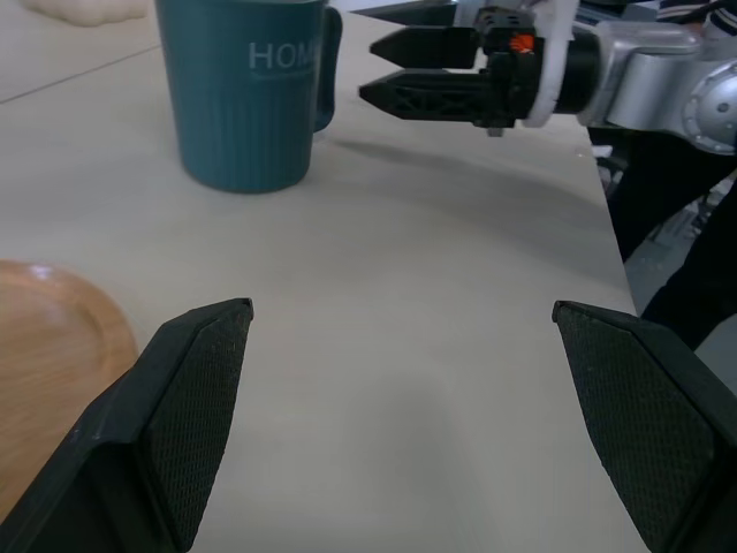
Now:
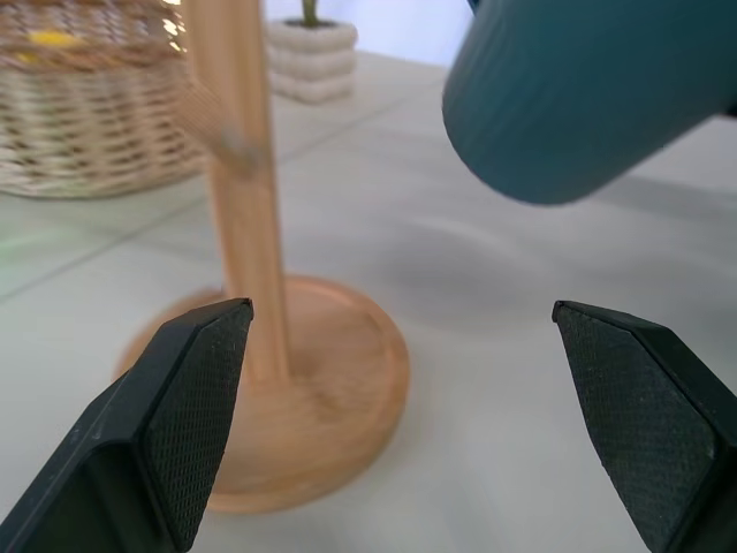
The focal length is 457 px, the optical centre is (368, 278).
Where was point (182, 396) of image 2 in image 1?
on the gripper
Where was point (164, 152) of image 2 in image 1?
out of view
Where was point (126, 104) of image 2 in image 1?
out of view
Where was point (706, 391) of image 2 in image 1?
on the gripper
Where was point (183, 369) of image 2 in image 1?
on the gripper
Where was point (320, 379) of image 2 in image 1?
[24, 419]
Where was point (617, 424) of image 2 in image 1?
on the gripper
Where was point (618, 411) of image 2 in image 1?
on the gripper
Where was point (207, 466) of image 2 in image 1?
on the gripper
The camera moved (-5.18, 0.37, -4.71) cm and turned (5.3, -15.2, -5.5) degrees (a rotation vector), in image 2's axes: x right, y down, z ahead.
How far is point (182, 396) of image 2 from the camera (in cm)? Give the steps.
In image 1: it moves with the camera, so can't triangulate
Depth by eye ≈ 6.7 cm
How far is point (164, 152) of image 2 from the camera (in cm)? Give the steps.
In image 1: out of view, so can't triangulate
Depth by eye ≈ 34.1 cm
